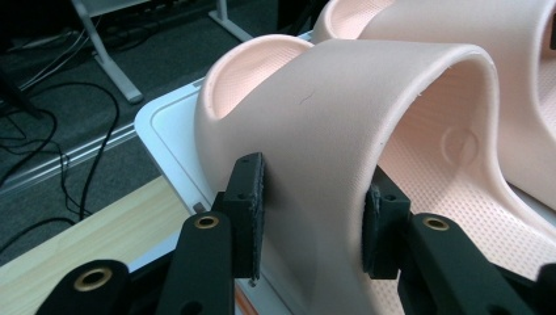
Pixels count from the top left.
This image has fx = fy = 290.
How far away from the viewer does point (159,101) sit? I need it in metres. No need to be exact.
0.19 metres
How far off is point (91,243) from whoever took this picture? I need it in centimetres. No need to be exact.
32 centimetres
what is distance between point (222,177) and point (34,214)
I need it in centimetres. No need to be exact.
128 centimetres
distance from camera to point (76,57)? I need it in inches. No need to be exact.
61 inches
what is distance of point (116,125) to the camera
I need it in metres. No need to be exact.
1.29 metres
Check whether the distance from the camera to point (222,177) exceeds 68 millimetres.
Yes
